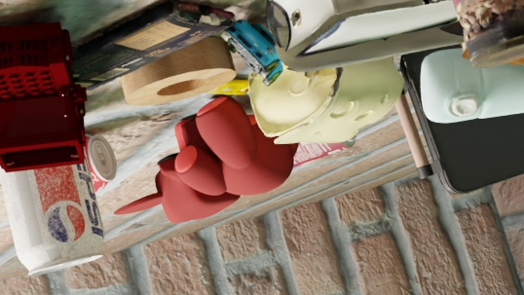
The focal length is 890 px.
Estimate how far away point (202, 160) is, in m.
0.955
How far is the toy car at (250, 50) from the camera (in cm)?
70.4
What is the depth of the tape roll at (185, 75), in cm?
74.5
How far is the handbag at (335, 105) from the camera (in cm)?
87.5
